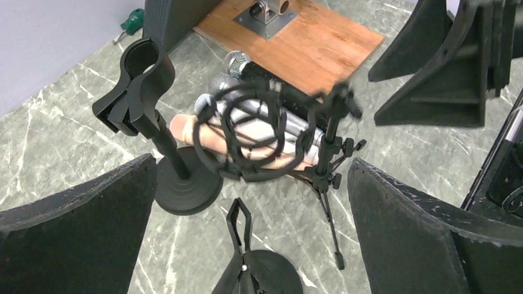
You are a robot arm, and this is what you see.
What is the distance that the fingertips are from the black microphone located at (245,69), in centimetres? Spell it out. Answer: Forty-four centimetres.
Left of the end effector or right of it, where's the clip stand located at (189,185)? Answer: Left.
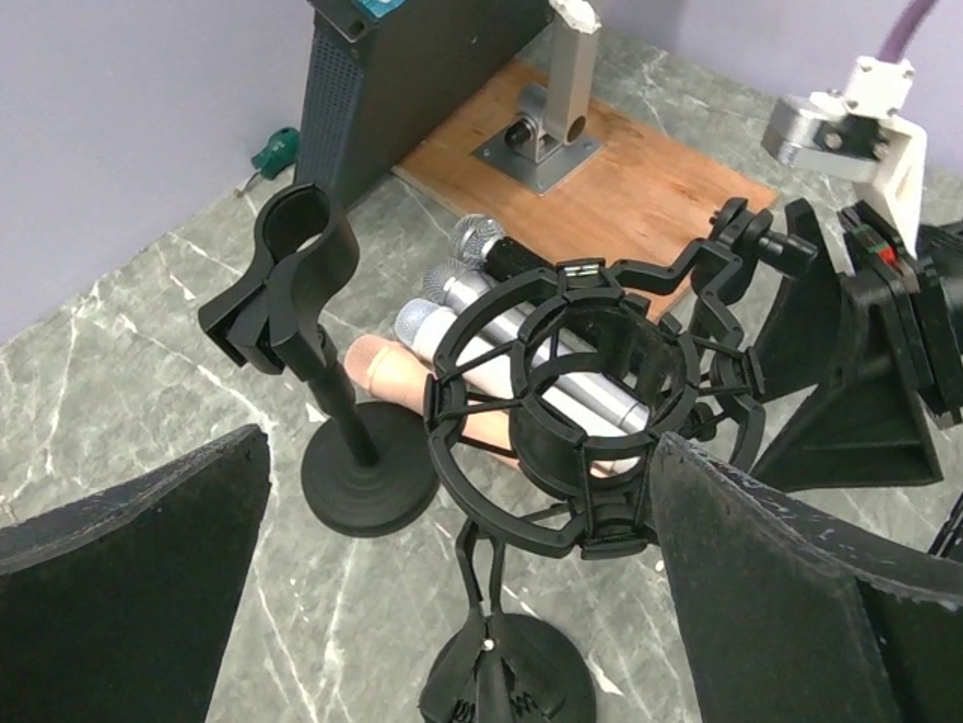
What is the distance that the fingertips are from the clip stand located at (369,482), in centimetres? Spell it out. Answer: Thirty-six centimetres.
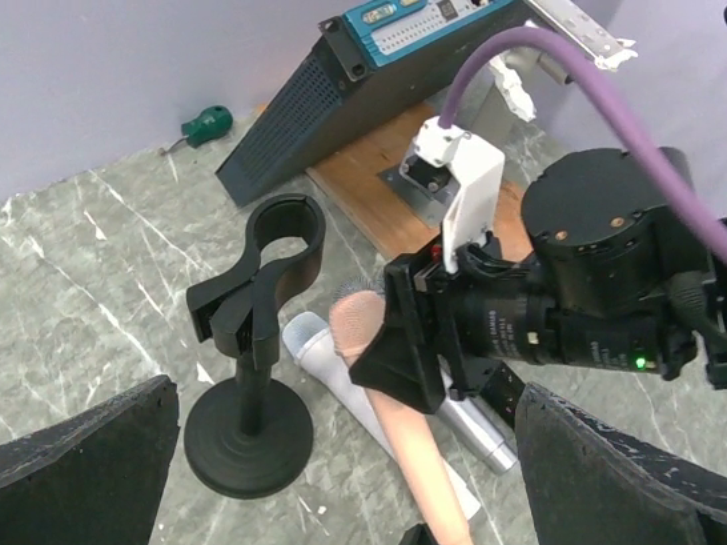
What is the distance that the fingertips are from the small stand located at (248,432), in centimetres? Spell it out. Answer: Thirty-five centimetres.
